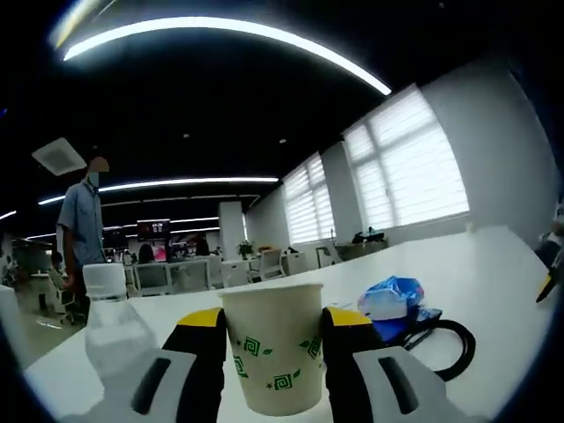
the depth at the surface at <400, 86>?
1.64 m.
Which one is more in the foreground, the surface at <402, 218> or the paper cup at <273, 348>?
The paper cup at <273, 348>.
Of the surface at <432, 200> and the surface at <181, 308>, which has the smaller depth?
The surface at <181, 308>.
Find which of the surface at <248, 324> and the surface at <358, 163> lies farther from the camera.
The surface at <358, 163>.
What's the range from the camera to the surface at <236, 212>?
5.62 m.
